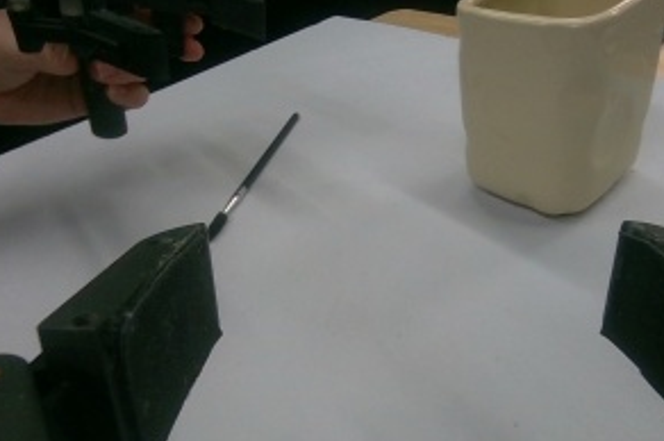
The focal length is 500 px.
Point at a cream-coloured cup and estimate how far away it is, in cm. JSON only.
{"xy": [560, 46], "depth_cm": 21.1}
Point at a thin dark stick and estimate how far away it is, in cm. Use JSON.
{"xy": [235, 201], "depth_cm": 34.8}
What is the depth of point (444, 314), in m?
0.240
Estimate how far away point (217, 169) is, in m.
0.391
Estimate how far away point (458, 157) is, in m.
0.343
